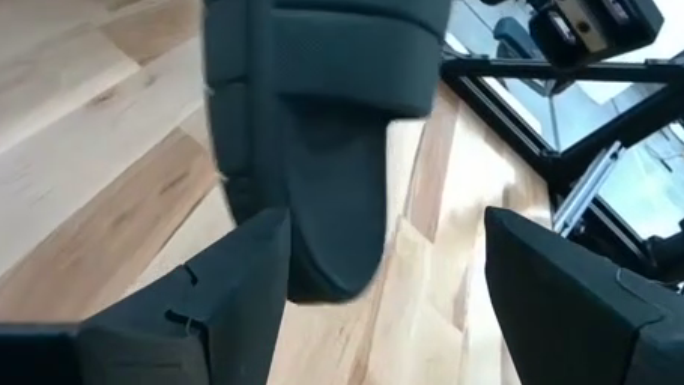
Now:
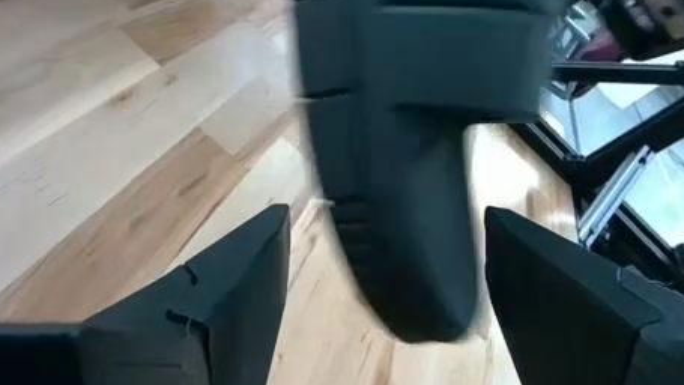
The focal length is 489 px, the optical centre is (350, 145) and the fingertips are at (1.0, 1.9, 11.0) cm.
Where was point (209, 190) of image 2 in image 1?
[190, 188]
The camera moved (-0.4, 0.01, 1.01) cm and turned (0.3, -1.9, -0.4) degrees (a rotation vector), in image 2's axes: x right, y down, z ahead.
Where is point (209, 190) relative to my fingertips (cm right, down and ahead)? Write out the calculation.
In image 1: (190, 188)
Lens distortion: small
Without the rotation = (190, 188) rotated by (-0.3, 1.9, 0.4) degrees = (207, 189)
Disparity in x = 207 − 209 = -2 px, too small to triangulate
Depth ≈ 28.9 cm
Right of the camera = (x − centre x) × depth / focal length = (209 − 350) × 28.9 / 489 = -8.3 cm
Down from the camera = (y − centre y) × depth / focal length = (190 − 145) × 28.9 / 489 = 2.7 cm
Offset = (right, down, depth) − fingertips = (-8.3, 2.7, 28.9) − (1.0, 1.9, 11.0) = (-9.3, 0.8, 17.9) cm
Between the fingers? no
